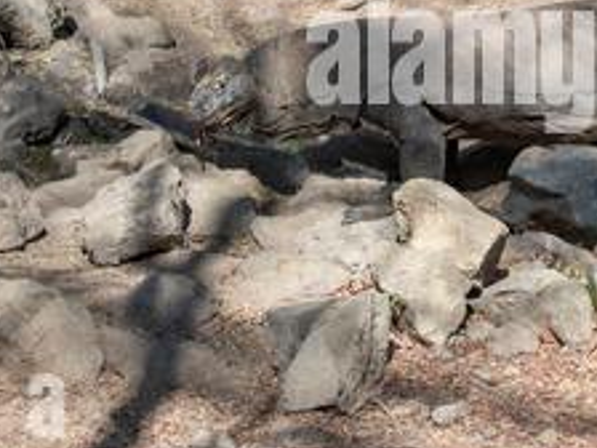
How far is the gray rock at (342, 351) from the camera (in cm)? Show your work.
Opposite edges: (373, 290), (300, 412)
True span ≈ 30.4 cm
Span in pixels = √((373 - 300)² + (412 - 290)²) = 142 px
Focal length ≈ 1880 px
Depth = focal length × true span / span in pixels = 1880 × 30.4 / 142 = 402.5 cm
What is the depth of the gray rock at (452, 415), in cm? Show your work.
Opposite edges: (429, 418), (470, 410)
True span ≈ 8.8 cm
Span in pixels = √((470 - 429)² + (418 - 410)²) = 42 px
Depth = focal length × true span / span in pixels = 1880 × 8.8 / 42 = 393.9 cm
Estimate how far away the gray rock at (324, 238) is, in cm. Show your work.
Opposite edges: (252, 235), (396, 239)
True span ≈ 37.0 cm
Span in pixels = √((396 - 252)² + (239 - 235)²) = 144 px
Depth = focal length × true span / span in pixels = 1880 × 37.0 / 144 = 483.1 cm
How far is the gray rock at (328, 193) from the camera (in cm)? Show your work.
Opposite edges: (284, 199), (393, 189)
True span ≈ 30.7 cm
Span in pixels = √((393 - 284)² + (199 - 189)²) = 109 px
Depth = focal length × true span / span in pixels = 1880 × 30.7 / 109 = 529.5 cm
